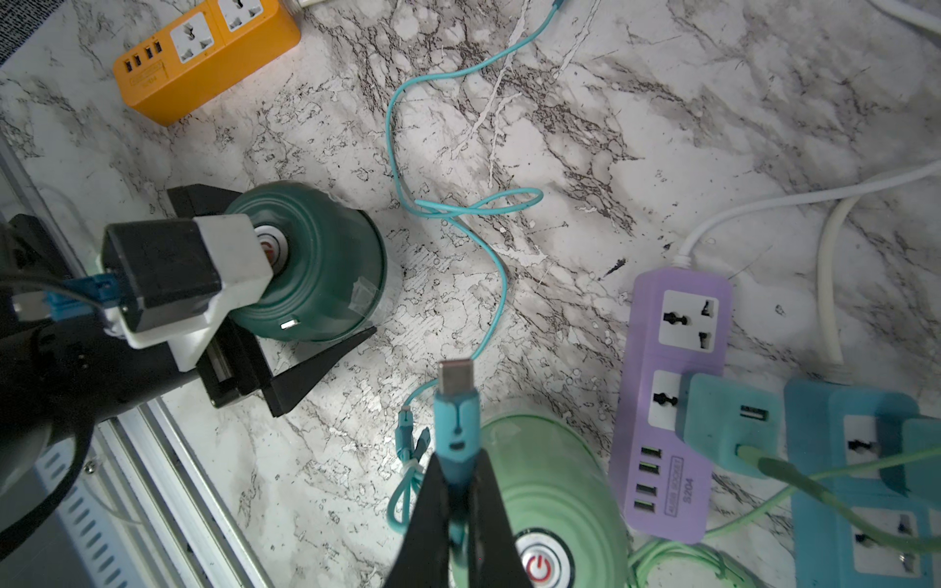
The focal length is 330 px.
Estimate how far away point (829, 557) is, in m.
0.203
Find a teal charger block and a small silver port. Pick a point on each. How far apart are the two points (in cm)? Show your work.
Teal charger block: at (724, 422), depth ≈ 16.9 cm
Small silver port: at (290, 324), depth ≈ 15.9 cm
Offset in the image plane ≈ 22.3 cm
Depth offset = 16.9 - 15.9 = 1.0 cm
Total distance = √(offset in the image plane² + depth offset²) = √(22.3² + 1.0²) = 22.3 cm
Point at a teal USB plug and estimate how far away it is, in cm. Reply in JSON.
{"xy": [457, 422], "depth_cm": 7.8}
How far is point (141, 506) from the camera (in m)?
0.277
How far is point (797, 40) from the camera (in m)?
0.261
